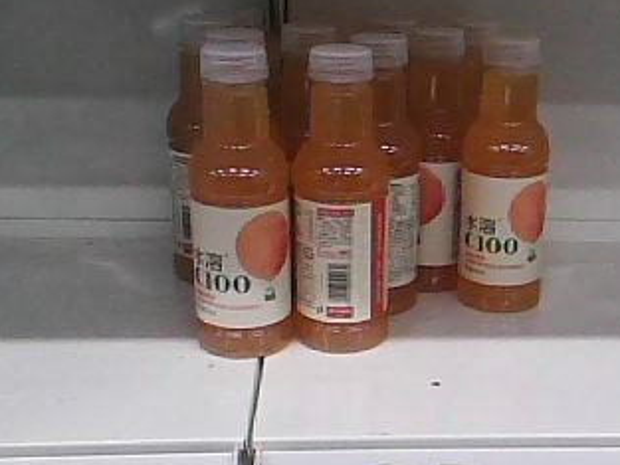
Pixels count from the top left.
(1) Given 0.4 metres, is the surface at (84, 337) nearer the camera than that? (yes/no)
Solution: no
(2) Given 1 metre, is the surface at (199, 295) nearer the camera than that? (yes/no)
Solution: yes
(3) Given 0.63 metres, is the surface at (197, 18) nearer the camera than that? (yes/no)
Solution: no
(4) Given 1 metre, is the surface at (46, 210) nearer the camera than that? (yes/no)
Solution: yes
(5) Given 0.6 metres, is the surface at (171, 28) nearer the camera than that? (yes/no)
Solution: no
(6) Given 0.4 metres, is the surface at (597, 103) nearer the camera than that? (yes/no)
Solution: no
